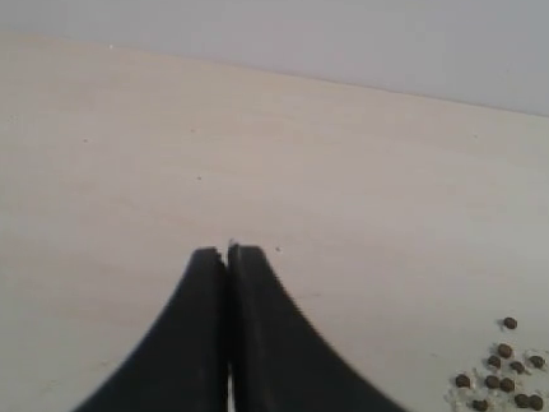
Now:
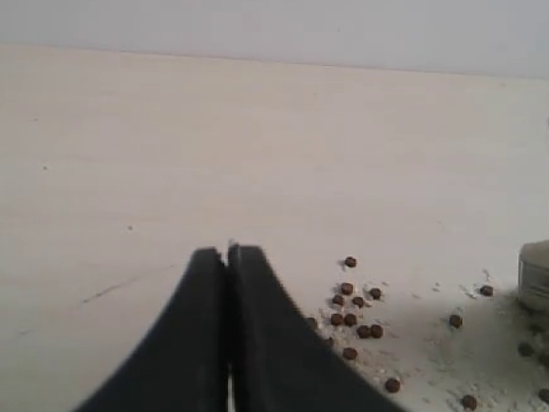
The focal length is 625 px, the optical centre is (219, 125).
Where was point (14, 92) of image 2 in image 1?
[174, 103]
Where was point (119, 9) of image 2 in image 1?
[278, 32]
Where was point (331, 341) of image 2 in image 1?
[486, 404]
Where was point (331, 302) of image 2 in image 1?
[487, 363]
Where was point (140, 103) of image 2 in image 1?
[291, 126]
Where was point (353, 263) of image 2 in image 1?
[513, 324]
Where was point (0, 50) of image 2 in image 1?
[163, 61]
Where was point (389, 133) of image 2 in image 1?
out of view
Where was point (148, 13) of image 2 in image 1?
[306, 38]
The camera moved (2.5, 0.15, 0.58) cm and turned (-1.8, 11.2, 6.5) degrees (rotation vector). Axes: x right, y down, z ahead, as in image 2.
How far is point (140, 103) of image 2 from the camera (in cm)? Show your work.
Match in image 1: (291, 126)
Lens distortion: small
Corrected for the turn = (291, 126) rotated by (1.8, -11.2, -6.5) degrees = (167, 105)
Shift in x = 167 - 140 = 27 px
Pixels from centre = 167 - 219 = -52 px
Depth = (focal length * move right - pixels from centre * move ahead) / shift = (625 * 2.5 - (-52) * 0.58) / 27 = (1562.5 - (-30.16)) / 27 = 1592.66 / 27 = 59.0 cm
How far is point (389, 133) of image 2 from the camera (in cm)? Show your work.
Match in image 1: out of view, so can't triangulate
Estimated depth: about 59.2 cm
